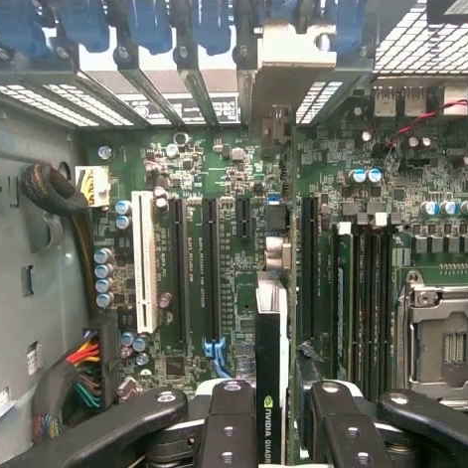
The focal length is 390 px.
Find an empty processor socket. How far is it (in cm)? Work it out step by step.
Position in the image: (455, 338)
Opposite edges: (454, 286), (454, 399)
Apparent size = 399 - 286 = 113 px
Actual size ≈ 7.6 cm
Depth = focal length * actual size / apparent size = 390 * 7.6 / 113 = 26.2 cm
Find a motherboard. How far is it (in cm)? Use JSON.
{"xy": [436, 149], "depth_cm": 24.3}
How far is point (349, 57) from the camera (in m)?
0.132
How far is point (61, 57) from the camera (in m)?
0.131
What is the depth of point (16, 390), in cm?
17.6
